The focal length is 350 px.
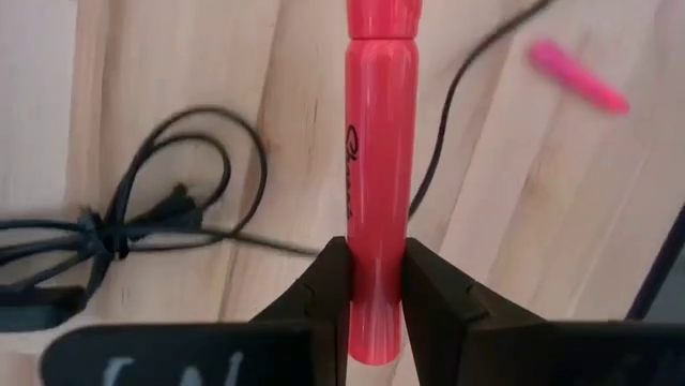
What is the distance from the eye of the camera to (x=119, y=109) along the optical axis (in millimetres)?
184

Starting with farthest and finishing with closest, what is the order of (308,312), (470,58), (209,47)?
(470,58)
(209,47)
(308,312)

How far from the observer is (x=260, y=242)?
0.219 meters

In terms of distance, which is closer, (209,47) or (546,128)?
(209,47)

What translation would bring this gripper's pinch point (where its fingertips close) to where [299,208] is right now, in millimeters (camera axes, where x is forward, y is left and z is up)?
(108, 39, 11)

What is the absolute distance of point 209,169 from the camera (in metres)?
0.201

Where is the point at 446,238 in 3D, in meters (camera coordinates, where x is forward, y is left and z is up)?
(0.244, -0.071, -0.030)

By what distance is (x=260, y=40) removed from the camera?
18.7cm

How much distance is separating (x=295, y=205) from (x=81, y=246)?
117 millimetres

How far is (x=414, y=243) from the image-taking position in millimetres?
98

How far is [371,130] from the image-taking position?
7.9cm

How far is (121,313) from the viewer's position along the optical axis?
0.707 ft

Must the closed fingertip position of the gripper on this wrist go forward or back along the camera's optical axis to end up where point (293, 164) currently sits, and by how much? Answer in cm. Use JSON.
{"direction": "forward", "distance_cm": 10.0}

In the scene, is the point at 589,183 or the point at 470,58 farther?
the point at 589,183

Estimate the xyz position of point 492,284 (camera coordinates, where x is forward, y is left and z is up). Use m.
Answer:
(0.263, -0.112, -0.067)

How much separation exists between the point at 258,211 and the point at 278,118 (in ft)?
0.190

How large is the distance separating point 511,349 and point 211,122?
0.616 feet

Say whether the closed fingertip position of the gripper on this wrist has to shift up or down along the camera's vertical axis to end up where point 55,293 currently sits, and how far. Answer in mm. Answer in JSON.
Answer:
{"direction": "down", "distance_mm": 31}

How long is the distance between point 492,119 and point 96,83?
0.755 ft

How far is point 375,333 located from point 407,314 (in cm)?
1.3

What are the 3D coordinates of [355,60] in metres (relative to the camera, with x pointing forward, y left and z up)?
(0.076, -0.002, 0.030)

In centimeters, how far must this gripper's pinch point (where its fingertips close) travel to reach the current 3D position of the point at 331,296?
4.4

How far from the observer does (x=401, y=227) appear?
9.0 cm

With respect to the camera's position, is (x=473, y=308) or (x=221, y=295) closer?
(x=473, y=308)

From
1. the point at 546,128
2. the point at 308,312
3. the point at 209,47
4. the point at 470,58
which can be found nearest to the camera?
the point at 308,312

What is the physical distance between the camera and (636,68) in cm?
23.4

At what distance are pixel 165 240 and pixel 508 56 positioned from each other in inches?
9.29
